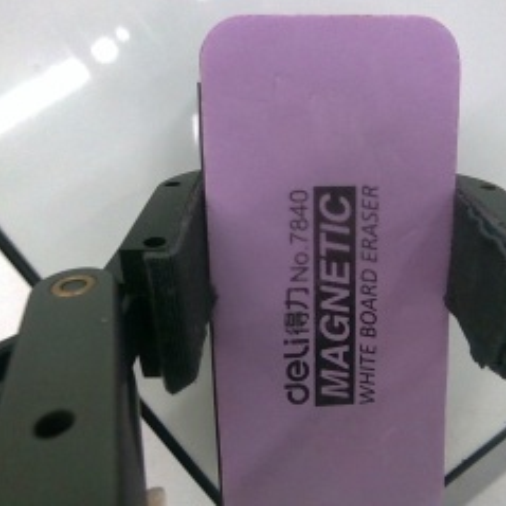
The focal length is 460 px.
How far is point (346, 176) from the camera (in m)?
0.093
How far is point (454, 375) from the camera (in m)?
0.140
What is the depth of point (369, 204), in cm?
9.5
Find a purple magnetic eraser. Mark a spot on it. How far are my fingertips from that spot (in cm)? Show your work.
Where the fingertips would meet: at (316, 232), depth ≈ 10.8 cm
Purple magnetic eraser: at (329, 100), depth ≈ 9.0 cm
Forward = object depth - fingertip depth = 9.0 - 10.8 = -1.8 cm
Right of the fingertips ≈ 0.2 cm
Down from the fingertips ≈ -2.5 cm
Straight-line distance = sqrt(forward^2 + right^2 + down^2) = sqrt((-1.8)^2 + 0.2^2 + (-2.5)^2) = 3.1 cm
